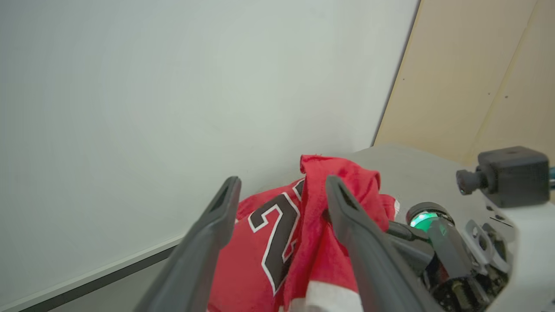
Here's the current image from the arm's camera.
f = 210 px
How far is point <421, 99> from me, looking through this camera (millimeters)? around 1175 millimeters
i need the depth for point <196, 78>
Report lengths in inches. around 22.7 inches
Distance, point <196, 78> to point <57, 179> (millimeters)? around 393 millimeters
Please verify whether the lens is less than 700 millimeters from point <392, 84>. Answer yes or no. no
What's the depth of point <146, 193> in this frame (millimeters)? around 587 millimeters
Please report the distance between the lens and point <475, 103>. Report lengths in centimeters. around 100.8 centimeters
